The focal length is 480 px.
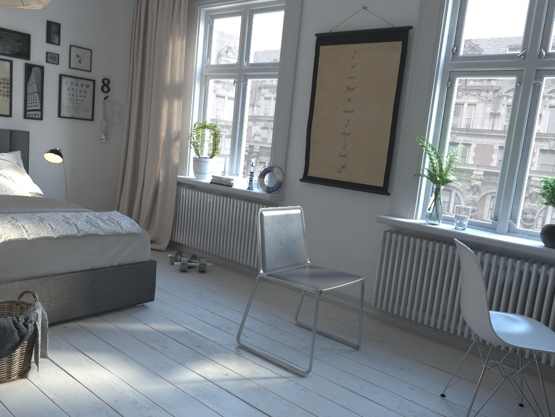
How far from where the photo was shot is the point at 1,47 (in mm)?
4235

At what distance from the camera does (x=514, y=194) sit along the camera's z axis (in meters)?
2.96

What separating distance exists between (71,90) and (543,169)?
4.21 m

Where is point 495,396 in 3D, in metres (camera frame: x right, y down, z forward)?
(1.13, 0.92, 2.48)

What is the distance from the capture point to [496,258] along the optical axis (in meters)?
2.82

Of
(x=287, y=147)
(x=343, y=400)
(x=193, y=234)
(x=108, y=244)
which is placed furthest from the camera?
(x=193, y=234)

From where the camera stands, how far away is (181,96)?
14.7ft

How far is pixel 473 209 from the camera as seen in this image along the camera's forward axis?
124 inches

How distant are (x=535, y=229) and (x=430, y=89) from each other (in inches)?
43.3

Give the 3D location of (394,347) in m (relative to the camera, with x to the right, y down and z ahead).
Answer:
(0.73, 0.80, 2.98)

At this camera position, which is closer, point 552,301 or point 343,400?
point 343,400

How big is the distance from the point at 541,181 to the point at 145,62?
3.77m

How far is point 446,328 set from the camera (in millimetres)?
3033

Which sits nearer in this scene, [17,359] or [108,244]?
[17,359]

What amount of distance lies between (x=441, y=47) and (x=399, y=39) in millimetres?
291

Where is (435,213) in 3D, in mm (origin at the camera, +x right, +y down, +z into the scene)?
(1009, -23, 3070)

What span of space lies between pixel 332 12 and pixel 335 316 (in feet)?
7.38

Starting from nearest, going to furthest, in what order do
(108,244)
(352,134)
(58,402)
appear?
(58,402) → (108,244) → (352,134)

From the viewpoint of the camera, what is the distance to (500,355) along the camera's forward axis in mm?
2930

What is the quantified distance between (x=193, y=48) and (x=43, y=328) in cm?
317

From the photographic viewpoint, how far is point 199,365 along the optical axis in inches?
98.1

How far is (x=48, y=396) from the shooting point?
2074mm

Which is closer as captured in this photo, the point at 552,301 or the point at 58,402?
the point at 58,402
